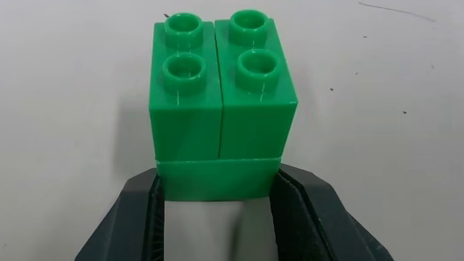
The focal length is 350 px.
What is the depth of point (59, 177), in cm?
10.8
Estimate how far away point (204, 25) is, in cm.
9.4
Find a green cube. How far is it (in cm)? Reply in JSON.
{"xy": [222, 102], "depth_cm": 7.6}
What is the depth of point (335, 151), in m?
0.109
